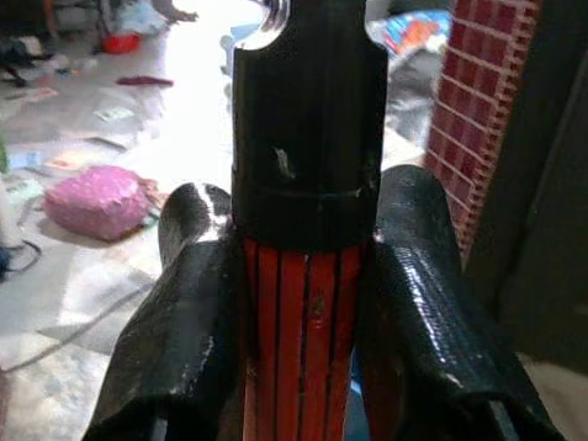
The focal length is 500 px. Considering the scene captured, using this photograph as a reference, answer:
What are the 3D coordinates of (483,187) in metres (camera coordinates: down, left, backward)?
(-0.057, -0.326, -0.886)

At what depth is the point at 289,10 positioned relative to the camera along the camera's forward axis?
63 millimetres

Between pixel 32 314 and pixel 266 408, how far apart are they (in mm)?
1200

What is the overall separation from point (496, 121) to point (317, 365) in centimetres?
82.5

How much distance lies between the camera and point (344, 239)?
0.073 meters

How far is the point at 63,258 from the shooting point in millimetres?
1281

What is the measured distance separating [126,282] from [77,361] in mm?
243

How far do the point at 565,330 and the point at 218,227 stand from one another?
1108 mm

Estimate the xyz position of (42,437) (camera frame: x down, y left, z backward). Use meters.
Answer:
(0.394, 0.456, -0.893)

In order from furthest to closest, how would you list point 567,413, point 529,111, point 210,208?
point 567,413, point 529,111, point 210,208

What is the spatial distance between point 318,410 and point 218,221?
39 millimetres

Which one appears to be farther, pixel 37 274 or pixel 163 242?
pixel 37 274

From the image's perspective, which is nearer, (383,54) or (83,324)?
(383,54)

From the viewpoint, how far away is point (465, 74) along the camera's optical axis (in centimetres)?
86.4

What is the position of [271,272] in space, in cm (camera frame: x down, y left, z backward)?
(0.8, 0.4, -7.6)

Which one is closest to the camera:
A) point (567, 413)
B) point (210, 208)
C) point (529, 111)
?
point (210, 208)

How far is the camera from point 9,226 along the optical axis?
4.091ft

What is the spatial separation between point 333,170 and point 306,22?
0.064ft

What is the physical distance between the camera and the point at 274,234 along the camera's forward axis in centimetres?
7.3

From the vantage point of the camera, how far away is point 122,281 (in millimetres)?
1224

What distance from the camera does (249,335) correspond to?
3.38 inches

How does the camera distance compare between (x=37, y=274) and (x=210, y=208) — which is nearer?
(x=210, y=208)

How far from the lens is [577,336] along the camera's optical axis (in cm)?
102.0
